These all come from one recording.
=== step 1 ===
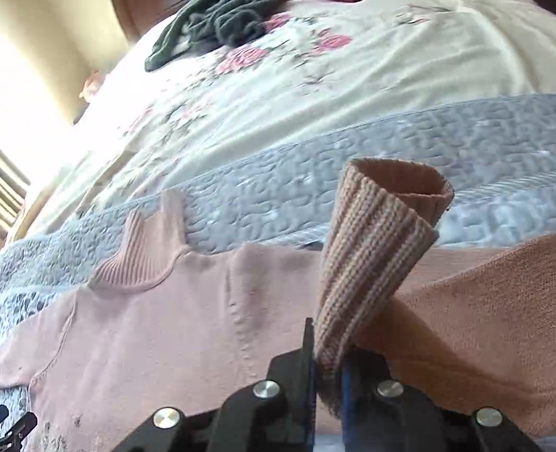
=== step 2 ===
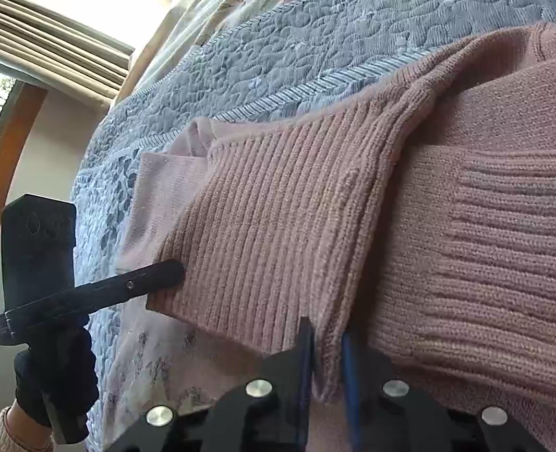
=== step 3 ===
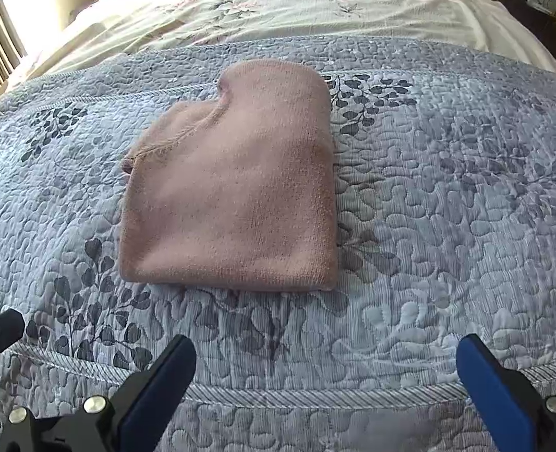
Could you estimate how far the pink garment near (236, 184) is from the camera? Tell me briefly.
Roughly 30.2 cm from the viewpoint.

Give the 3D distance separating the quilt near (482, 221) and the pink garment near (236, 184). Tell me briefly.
My estimate is 26.7 cm.

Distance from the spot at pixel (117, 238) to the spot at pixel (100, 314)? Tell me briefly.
Close to 9.6 cm.

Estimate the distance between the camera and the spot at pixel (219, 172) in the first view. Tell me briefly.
Estimated at 47.9 cm.

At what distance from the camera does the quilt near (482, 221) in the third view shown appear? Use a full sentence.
The camera is 30.5 cm from the quilt near (482, 221) in the third view shown.

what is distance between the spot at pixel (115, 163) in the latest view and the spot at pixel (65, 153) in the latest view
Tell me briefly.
The distance is about 13.7 cm.

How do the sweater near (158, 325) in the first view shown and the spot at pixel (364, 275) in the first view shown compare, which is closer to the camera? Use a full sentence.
The spot at pixel (364, 275) in the first view shown is in front.

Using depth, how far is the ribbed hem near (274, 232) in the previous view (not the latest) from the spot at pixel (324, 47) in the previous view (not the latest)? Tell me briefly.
20.0 cm

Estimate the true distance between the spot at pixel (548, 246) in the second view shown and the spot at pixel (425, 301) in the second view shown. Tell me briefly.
Straight line: 5.3 cm.

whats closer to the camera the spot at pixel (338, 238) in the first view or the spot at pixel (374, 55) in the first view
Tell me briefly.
the spot at pixel (338, 238) in the first view

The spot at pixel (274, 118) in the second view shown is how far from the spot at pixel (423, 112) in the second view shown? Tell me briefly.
approx 16.9 cm

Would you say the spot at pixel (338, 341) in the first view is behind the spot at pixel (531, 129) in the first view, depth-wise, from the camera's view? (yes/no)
no

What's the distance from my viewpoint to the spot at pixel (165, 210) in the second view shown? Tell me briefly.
Somewhere near 32.0 cm.

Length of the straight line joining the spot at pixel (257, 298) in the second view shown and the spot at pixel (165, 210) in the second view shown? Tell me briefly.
Roughly 18.9 cm.

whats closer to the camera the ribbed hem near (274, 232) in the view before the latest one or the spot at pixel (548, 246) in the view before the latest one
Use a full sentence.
The spot at pixel (548, 246) in the view before the latest one is closest.

